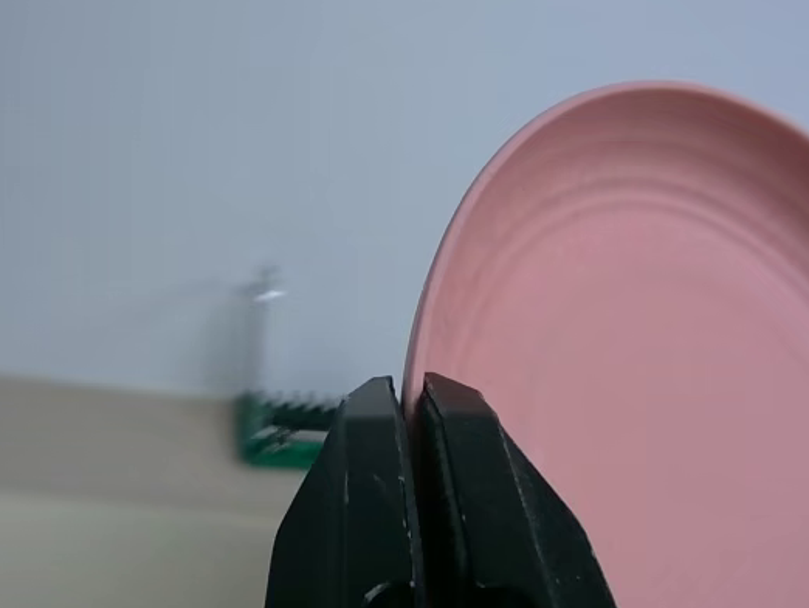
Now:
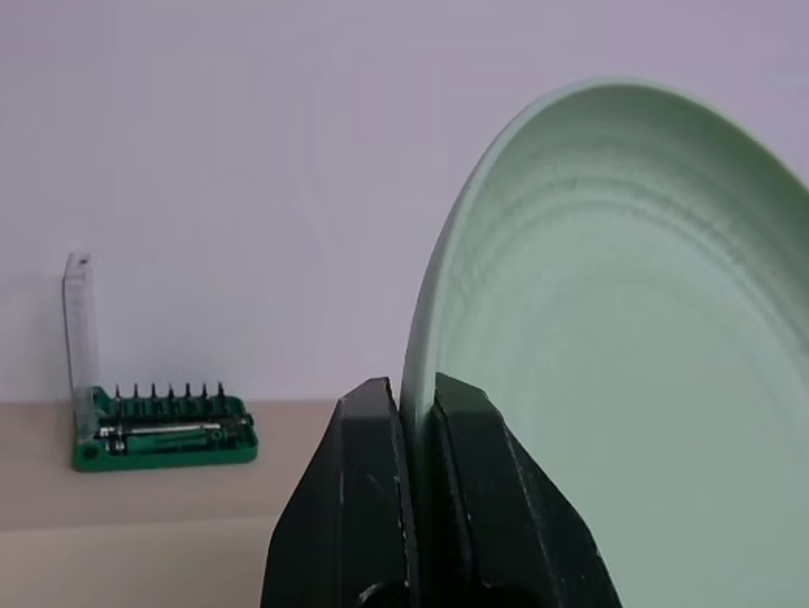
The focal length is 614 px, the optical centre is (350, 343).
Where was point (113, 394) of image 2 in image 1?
[276, 399]
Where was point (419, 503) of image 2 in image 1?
on the gripper
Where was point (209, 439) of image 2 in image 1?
hidden
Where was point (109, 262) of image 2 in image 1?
[284, 272]
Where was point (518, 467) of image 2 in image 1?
on the gripper
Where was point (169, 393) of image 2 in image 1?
[323, 402]
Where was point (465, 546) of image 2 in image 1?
on the gripper
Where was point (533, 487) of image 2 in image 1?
on the gripper
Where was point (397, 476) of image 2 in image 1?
on the gripper
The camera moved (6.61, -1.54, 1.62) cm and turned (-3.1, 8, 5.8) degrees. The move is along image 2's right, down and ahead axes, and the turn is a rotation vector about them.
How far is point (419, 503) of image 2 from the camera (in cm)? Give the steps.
Same point in image 1: it moves with the camera, so can't triangulate
Estimated depth ≈ 8.0 cm
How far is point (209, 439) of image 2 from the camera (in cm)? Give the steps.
Same point in image 1: hidden, so can't triangulate
Estimated depth ≈ 53.2 cm
